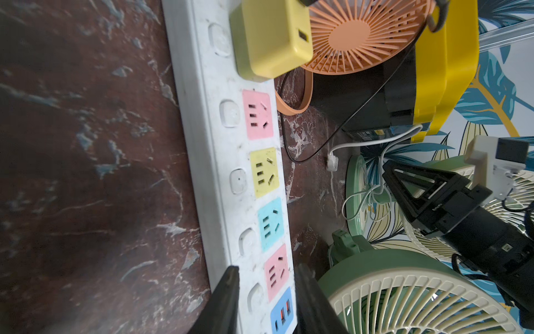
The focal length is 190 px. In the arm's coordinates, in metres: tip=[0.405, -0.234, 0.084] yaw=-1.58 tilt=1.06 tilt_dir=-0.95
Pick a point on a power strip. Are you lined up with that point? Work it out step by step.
Power strip: pixel (230, 162)
Going straight down, the gripper lands at: (191, 247)
Error right in the picture ≈ 0.007 m
Error up in the picture ≈ 0.054 m
Picture right, in the arm's axes = (cos(yaw), sin(yaw)) = (cos(-1.58), sin(-1.58)) = (-0.009, -1.000)
Picture up, in the arm's axes = (-sin(yaw), cos(yaw)) = (1.000, -0.009)
Move = error right × picture right + error up × picture up = 0.007 × (-0.009, -1.000) + 0.054 × (1.000, -0.009) = (0.054, -0.007) m
Target = tip + move = (0.405, -0.234) + (0.054, -0.007) = (0.459, -0.241) m
Length of the move = √(0.054² + (-0.007)²) = 0.054 m
Lined up (within 0.02 m)? 0.054 ≥ 0.02, so no
